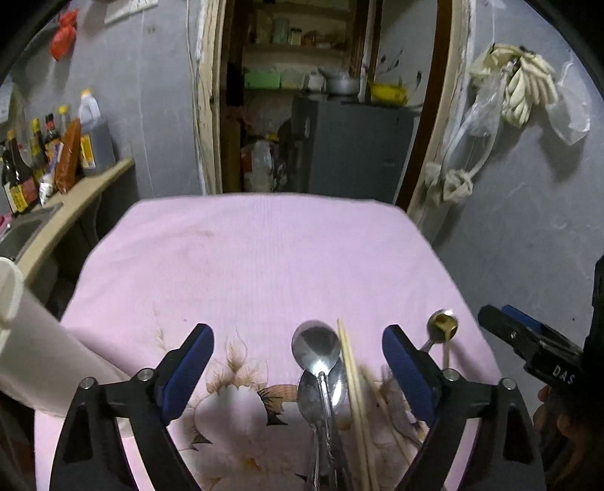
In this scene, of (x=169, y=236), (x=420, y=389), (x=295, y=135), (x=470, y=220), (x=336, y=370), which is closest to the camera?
(x=420, y=389)

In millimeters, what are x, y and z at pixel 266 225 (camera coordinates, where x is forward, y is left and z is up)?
(281, 39, 46)

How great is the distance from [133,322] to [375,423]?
0.22m

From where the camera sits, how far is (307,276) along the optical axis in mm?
234

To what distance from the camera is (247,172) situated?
143.9 centimetres

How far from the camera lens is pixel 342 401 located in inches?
5.78

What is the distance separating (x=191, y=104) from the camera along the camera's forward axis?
0.44m

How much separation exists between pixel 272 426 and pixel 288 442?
1.6cm

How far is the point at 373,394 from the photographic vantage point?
152mm

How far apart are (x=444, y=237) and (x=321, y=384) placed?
0.85m

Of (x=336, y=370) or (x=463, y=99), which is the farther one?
(x=463, y=99)

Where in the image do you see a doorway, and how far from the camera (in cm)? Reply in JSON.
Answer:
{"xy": [321, 113], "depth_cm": 79.1}

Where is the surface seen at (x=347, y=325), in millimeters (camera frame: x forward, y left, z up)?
(198, -44, -55)

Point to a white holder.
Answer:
(34, 362)

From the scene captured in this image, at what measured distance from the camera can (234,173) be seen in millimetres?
1419

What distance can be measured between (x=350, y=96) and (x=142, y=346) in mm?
1324

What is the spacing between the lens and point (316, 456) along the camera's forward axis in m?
0.11

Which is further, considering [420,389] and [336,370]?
[336,370]

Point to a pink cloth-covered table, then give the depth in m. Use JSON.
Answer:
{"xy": [264, 257], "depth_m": 0.244}

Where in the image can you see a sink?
[22,234]

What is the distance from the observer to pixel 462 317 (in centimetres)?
21.5
